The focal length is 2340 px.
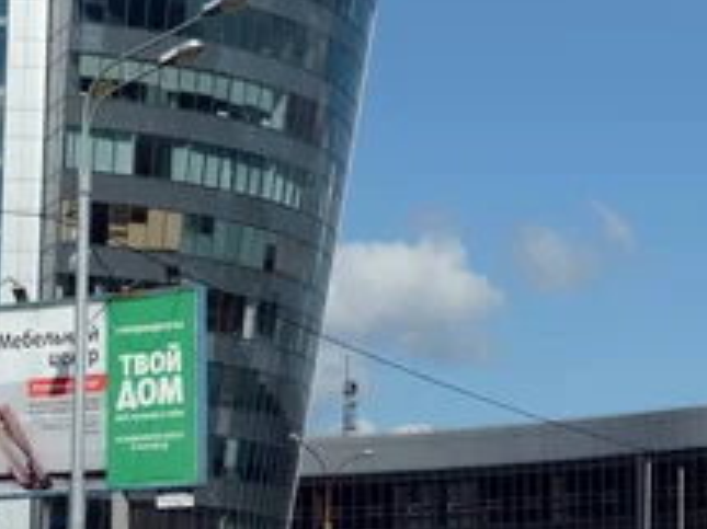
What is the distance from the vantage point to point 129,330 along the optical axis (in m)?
43.4

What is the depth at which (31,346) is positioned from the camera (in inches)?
1765

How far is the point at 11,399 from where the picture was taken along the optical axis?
44822 millimetres

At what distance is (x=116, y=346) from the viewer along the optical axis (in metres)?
43.8

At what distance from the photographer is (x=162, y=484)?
42.8m
